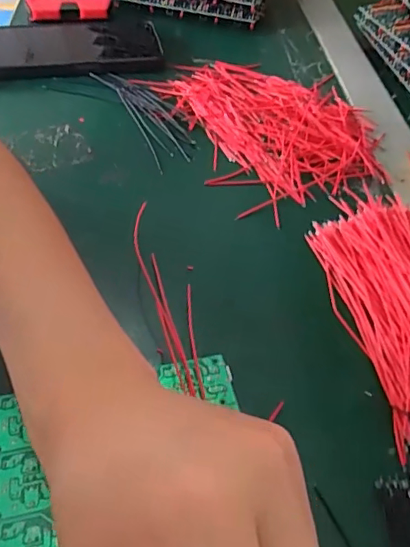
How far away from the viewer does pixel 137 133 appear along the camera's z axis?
389 mm

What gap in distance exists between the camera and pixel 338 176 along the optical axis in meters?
0.359

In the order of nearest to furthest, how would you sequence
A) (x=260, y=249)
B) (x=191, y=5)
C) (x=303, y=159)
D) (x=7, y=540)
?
(x=7, y=540) → (x=260, y=249) → (x=303, y=159) → (x=191, y=5)

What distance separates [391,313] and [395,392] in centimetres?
4.4

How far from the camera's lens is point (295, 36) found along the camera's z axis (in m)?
0.525

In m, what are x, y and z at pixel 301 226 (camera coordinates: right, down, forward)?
(0.061, -0.030, 0.328)

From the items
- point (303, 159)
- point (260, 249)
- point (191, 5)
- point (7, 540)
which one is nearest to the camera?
point (7, 540)

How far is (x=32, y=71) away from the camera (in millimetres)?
426

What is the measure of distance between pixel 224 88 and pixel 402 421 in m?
0.298

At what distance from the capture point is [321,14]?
1.926ft

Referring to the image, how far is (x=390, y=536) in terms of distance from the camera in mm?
211

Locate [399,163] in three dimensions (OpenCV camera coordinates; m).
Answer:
(0.143, -0.081, 0.381)

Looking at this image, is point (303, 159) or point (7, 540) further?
point (303, 159)

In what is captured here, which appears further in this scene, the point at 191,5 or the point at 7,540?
the point at 191,5

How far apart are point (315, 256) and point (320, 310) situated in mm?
36

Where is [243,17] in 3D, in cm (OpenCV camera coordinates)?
(3.8, -25.6, 51.0)

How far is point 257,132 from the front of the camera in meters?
0.391

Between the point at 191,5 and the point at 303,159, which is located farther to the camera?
the point at 191,5

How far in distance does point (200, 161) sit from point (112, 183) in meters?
0.066

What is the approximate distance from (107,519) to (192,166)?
266mm

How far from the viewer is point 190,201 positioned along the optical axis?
0.341 m

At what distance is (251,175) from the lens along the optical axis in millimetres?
362

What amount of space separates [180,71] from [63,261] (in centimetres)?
27.4
